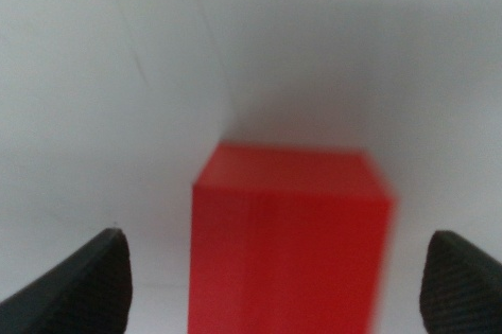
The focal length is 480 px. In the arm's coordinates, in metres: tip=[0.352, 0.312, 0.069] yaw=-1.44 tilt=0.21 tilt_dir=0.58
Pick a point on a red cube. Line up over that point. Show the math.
Red cube: pixel (287, 238)
Where the gripper would land: (277, 247)
Gap right in the image ~ 0.002 m
Gap up in the image ~ 0.003 m
Image right, in the arm's axes = (cos(yaw), sin(yaw)) = (cos(-1.44), sin(-1.44)) = (0.130, -0.991)
Image up, in the arm's axes = (-sin(yaw), cos(yaw)) = (0.991, 0.130)
Move = gap right * image right + gap up * image up = 0.002 * (0.130, -0.991) + 0.003 * (0.991, 0.130) = (0.003, -0.002) m
Goal = tip + move = (0.352, 0.312) + (0.003, -0.002) = (0.355, 0.310) m
Distance to move = sqrt(0.003**2 + (-0.002)**2) = 0.004 m
Already lined up (within 0.02 m)? 0.004 < 0.02, so yes
